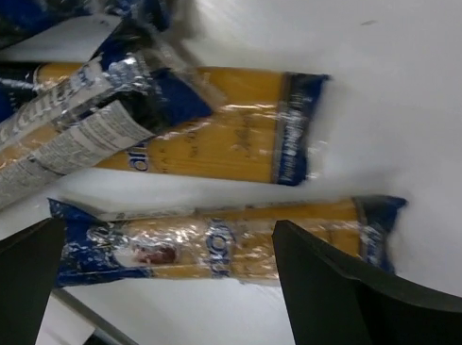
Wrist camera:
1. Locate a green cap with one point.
No green cap in view, so I can't say.
